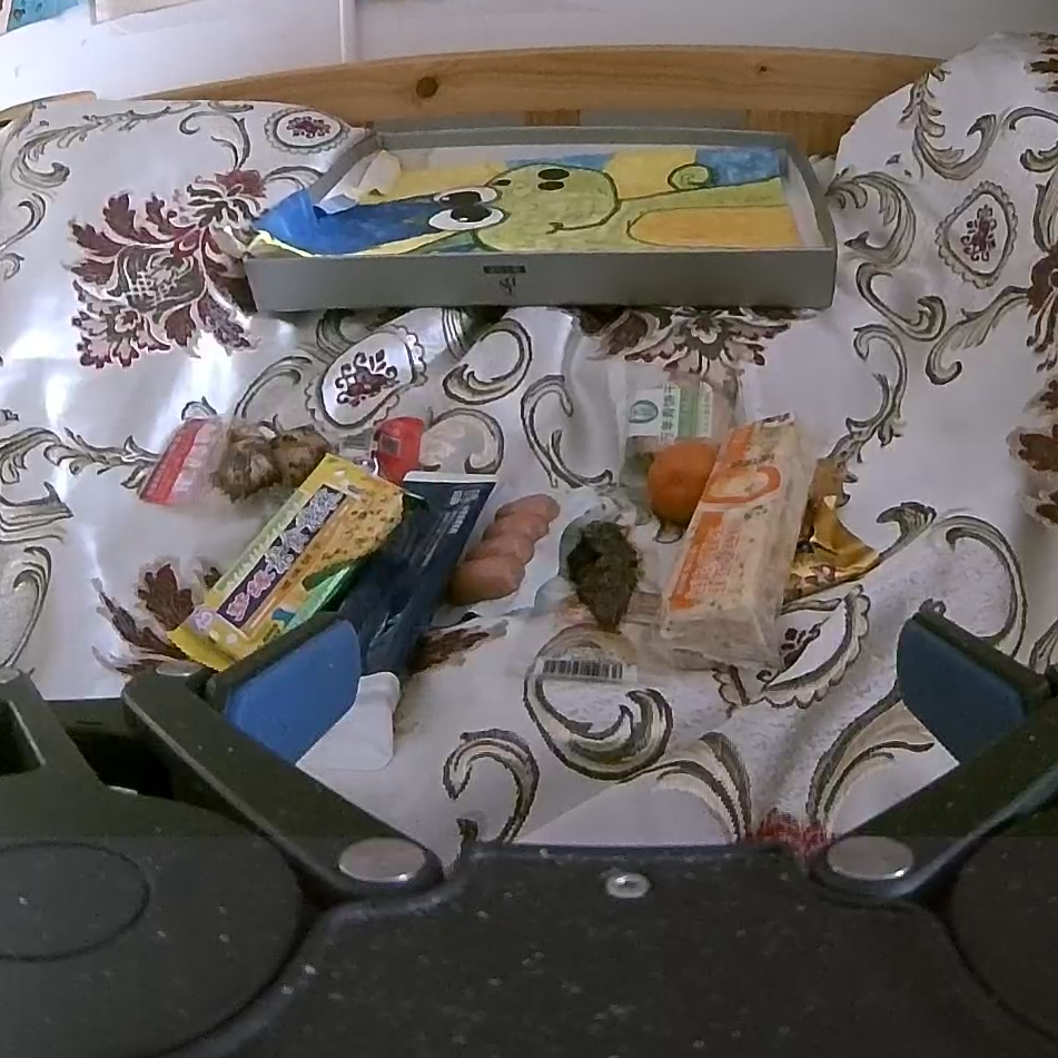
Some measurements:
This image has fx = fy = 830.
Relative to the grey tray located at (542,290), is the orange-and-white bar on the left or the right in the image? right
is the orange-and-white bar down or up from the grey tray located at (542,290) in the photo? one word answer down
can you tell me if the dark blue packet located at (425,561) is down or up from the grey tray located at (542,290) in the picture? down
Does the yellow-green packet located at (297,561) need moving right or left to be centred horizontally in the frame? right
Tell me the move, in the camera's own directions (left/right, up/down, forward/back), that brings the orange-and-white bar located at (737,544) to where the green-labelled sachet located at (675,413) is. left 15 mm; up 47 mm; forward 108 mm
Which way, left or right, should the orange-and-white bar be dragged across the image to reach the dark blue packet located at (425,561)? left
